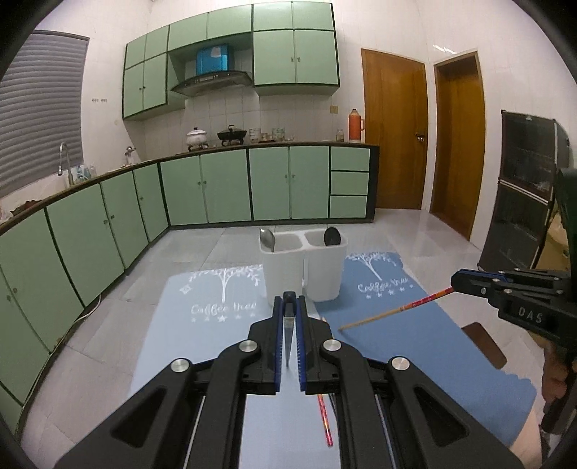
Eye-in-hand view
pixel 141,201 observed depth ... 1.59 m.
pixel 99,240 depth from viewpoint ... 1.08 m.
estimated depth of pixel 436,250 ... 1.58 m.
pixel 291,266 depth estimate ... 0.36 m.
